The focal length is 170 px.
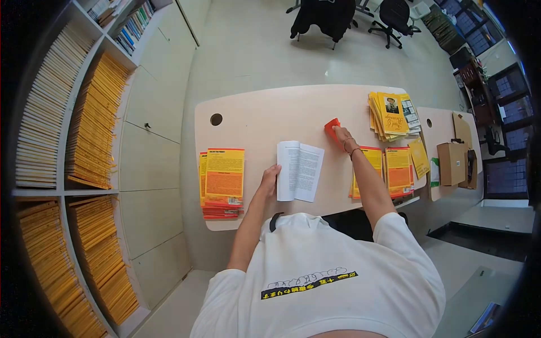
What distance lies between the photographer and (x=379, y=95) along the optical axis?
26.29 inches

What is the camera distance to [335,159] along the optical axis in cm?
71.4

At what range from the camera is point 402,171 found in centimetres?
69.1

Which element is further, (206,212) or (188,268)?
(188,268)

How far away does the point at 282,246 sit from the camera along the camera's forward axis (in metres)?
0.363

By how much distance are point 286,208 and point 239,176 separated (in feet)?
0.795

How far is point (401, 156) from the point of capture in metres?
0.705

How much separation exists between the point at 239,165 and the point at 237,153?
4.7 cm

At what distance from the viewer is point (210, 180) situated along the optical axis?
666 millimetres

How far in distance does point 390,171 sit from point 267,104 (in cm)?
65.1

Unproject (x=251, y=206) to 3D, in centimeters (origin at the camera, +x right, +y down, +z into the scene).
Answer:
(-7.8, 12.6, 55.0)

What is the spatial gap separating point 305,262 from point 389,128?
0.706 metres

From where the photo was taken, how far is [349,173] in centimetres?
70.7

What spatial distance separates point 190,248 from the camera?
1415mm

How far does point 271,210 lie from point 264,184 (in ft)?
0.546

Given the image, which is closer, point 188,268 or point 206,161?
point 206,161

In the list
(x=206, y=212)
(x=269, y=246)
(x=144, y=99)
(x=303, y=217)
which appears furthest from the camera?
(x=144, y=99)

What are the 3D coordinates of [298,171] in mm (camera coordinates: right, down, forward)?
(94, 14, 699)

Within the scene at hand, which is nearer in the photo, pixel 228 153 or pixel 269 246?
pixel 269 246

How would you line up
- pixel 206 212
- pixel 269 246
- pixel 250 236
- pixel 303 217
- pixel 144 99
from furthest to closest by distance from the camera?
1. pixel 144 99
2. pixel 206 212
3. pixel 303 217
4. pixel 250 236
5. pixel 269 246

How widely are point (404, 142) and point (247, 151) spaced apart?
2.643 feet

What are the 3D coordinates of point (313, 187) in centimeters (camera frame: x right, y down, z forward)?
(16.2, 8.6, 71.9)

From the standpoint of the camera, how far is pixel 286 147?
678 millimetres
